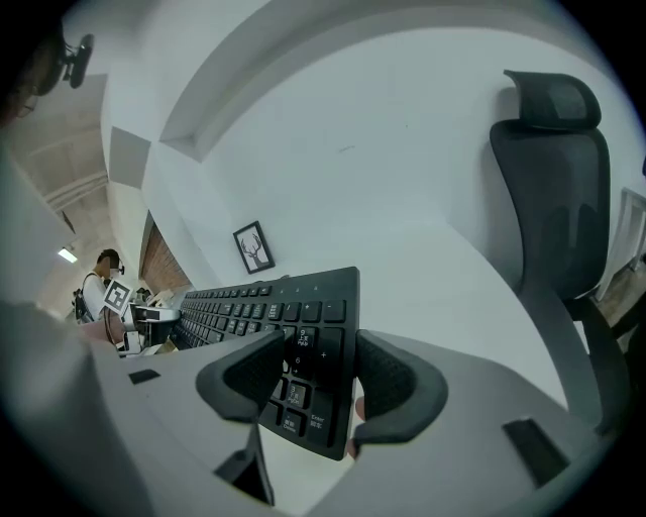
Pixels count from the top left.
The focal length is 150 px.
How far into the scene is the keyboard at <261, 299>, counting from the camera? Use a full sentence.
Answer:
Looking through the camera, the keyboard at <261, 299> is about 12.9cm away.
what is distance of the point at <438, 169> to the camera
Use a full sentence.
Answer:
In camera coordinates, the point at <438, 169> has a depth of 30.9cm.
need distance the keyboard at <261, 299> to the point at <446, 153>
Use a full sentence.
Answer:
The distance from the keyboard at <261, 299> to the point at <446, 153> is 49.9cm.
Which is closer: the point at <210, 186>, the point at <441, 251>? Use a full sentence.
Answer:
Comparing the point at <210, 186> and the point at <441, 251>, the smaller distance from the camera belongs to the point at <441, 251>.
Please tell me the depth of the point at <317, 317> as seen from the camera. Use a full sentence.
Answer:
Along the camera's viewing axis, the point at <317, 317> is 10.5cm out.
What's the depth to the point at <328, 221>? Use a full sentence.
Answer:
Measured from the camera, the point at <328, 221> is 49.4cm away.
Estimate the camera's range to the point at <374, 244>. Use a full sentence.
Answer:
From the viewpoint of this photo, the point at <374, 244> is 46.6cm away.
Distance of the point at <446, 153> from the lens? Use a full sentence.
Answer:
The z-distance from the camera to the point at <446, 153> is 28.2cm.
